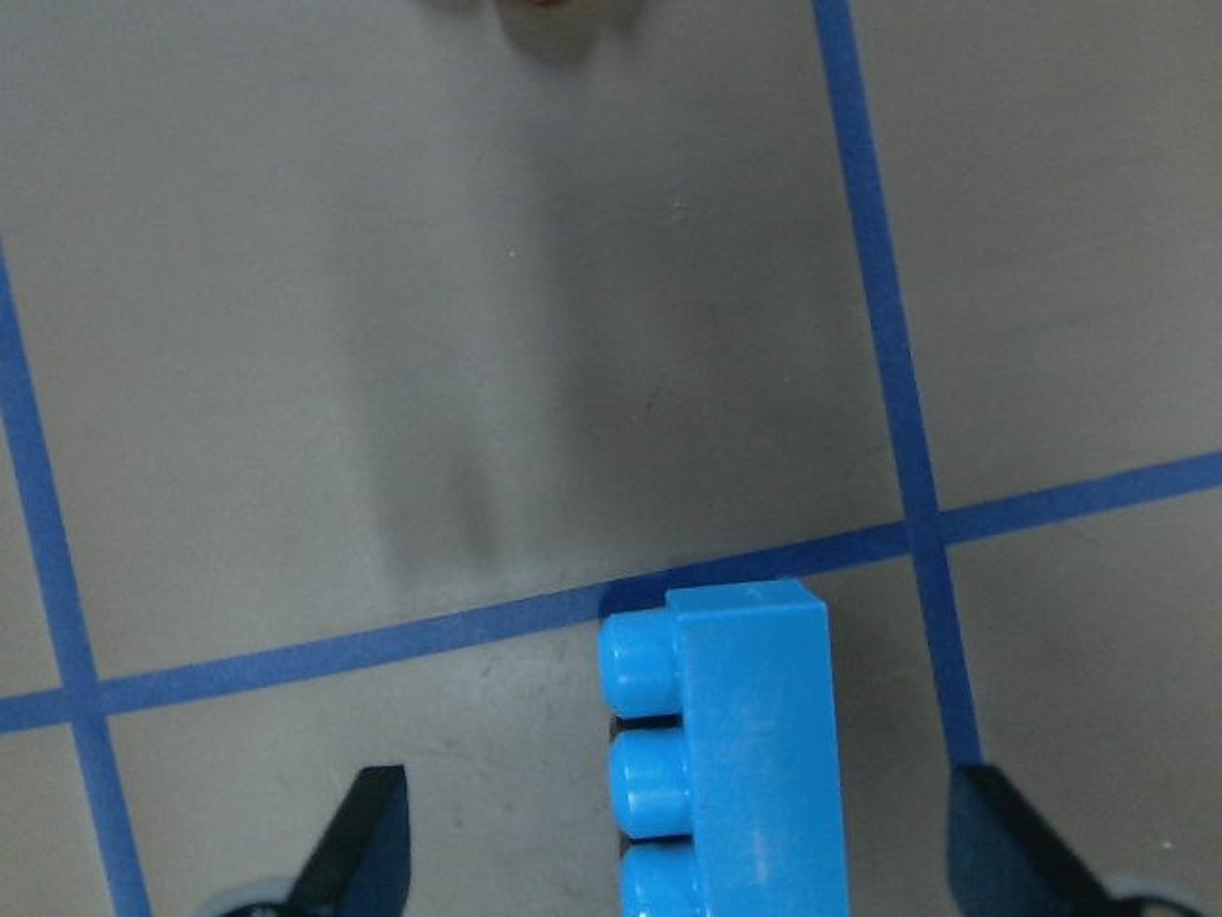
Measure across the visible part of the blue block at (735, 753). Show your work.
Physical size ≈ 5.7 cm
Edge pixels: (611, 763), (836, 746)
Apparent size = √((836 − 611)² + (763 − 746)²) = 226 px
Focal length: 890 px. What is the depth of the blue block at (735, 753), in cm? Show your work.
Distance = focal length × physical size / apparent size = 890 × 5.7 / 226 = 22.4 cm
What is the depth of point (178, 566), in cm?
24.4
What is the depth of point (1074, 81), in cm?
24.6
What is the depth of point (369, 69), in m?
0.24
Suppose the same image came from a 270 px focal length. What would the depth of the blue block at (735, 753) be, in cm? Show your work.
Distance = focal length × physical size / apparent size = 270 × 5.7 / 226 = 6.8 cm
